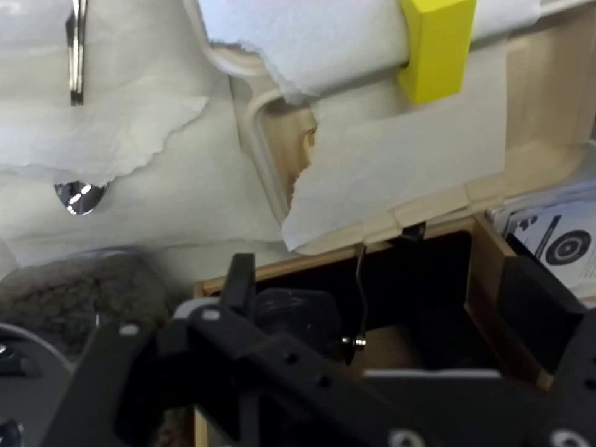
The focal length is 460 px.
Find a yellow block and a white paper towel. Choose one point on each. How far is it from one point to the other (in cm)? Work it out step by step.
Yellow block: at (439, 19), depth ≈ 22.0 cm
White paper towel: at (398, 151), depth ≈ 28.2 cm
Gap across the image ≈ 5.4 cm
Depth gap = 28.2 - 22.0 = 6.2 cm
Distance = sqrt(gap across the image^2 + depth gap^2) = sqrt(5.4^2 + 6.2^2) = 8.2 cm
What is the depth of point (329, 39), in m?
0.243
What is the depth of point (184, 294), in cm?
39.5
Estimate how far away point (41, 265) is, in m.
0.343
